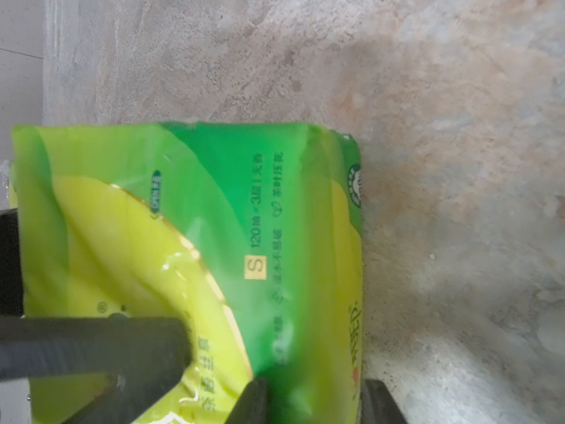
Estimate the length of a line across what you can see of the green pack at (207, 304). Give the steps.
True size ≈ 12.4 cm
Endpoints: (24, 304), (361, 304)
Size in the image = 361 − 24 = 337 px
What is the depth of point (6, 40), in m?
0.488
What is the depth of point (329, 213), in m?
0.105
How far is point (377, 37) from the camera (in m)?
0.128
